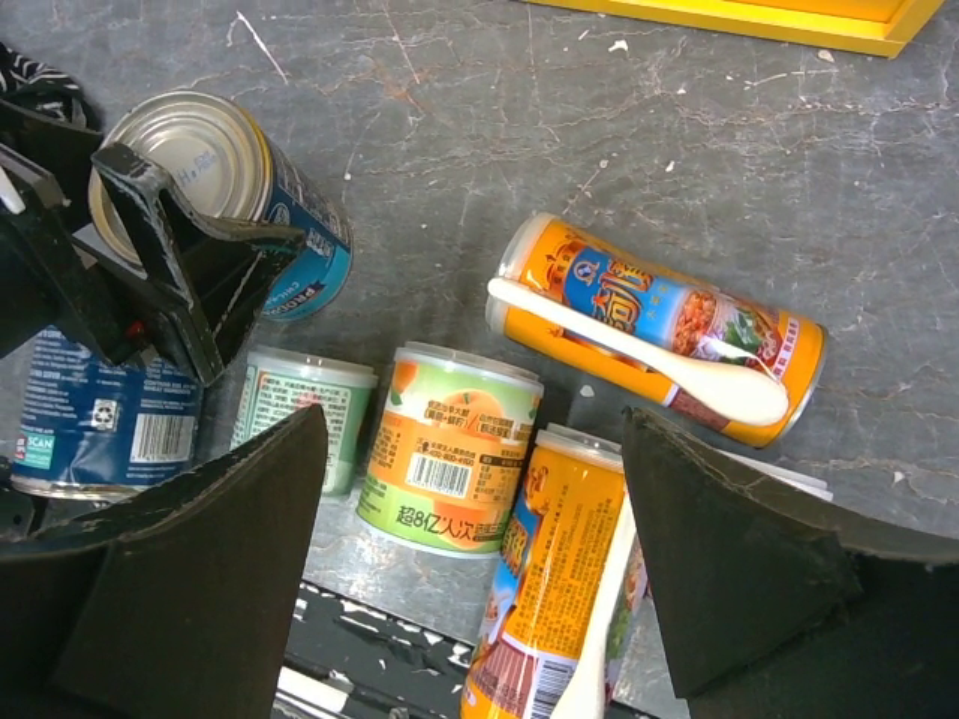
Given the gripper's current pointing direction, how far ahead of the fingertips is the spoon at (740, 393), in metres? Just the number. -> 0.06
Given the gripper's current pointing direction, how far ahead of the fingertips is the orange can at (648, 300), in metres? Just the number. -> 0.10
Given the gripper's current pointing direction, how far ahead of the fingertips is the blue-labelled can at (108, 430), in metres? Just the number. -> 0.07
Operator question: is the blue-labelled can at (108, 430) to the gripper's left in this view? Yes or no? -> Yes
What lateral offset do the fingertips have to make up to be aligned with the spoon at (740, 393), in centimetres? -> 11 right
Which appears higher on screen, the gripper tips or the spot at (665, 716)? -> The gripper tips
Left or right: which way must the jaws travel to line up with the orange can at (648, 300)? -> right
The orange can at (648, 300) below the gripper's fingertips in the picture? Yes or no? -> No
